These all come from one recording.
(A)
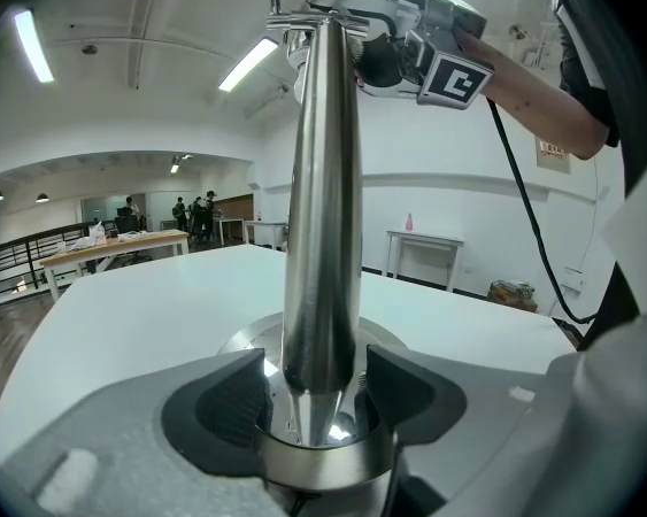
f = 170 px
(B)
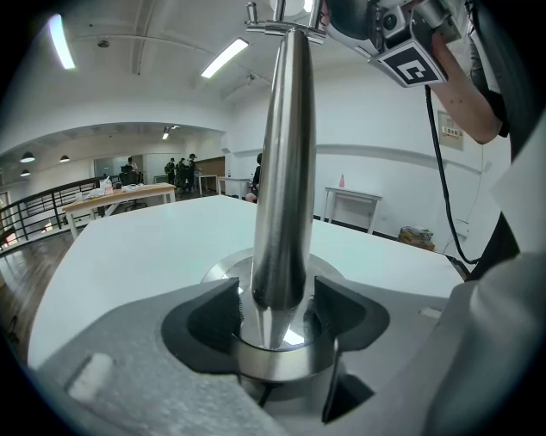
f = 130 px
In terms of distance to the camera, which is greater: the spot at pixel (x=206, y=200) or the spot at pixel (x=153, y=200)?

the spot at pixel (x=153, y=200)

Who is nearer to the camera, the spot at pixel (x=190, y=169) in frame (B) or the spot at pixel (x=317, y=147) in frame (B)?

the spot at pixel (x=317, y=147) in frame (B)

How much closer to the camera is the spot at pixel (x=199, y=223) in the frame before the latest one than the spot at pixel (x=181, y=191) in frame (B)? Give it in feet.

2.0ft

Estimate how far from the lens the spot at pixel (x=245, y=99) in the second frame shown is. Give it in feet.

~9.3ft

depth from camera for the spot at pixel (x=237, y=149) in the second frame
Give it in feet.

~11.6ft

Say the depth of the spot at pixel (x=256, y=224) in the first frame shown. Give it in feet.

~9.3ft

